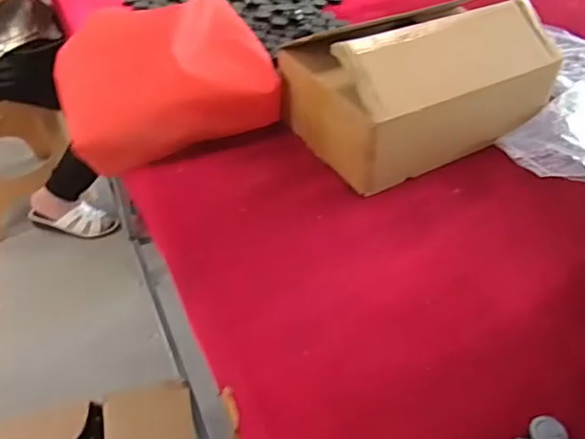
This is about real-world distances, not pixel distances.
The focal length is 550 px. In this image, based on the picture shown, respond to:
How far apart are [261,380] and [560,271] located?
0.37 m

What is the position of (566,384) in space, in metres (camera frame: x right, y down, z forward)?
(0.264, 0.159, 0.518)

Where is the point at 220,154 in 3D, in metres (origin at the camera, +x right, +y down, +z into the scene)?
(-0.102, -0.095, 0.795)

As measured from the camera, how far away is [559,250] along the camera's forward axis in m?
0.67

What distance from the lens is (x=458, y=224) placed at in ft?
2.30

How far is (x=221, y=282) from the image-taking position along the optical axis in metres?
0.62

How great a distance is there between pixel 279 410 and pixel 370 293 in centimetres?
17.0

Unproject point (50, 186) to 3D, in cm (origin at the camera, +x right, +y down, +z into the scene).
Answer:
(-73.4, -10.5, 173.8)

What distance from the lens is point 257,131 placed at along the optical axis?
836 millimetres

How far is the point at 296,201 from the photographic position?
723 millimetres

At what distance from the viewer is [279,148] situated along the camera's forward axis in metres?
0.80

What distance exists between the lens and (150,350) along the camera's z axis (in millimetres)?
1319

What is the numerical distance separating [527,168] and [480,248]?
0.675ft

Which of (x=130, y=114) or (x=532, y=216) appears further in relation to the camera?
(x=130, y=114)

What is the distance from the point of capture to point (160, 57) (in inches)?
30.97

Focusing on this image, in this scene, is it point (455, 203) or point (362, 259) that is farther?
point (455, 203)

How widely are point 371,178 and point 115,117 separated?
1.182 feet

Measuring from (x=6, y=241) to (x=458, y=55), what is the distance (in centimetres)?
154.0

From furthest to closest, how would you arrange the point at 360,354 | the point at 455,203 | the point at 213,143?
the point at 213,143 > the point at 455,203 > the point at 360,354

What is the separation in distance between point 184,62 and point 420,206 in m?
0.39

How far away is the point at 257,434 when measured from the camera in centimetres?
50.9

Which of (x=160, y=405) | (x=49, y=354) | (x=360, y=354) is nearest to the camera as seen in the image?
(x=360, y=354)

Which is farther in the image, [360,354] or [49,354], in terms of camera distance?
[49,354]
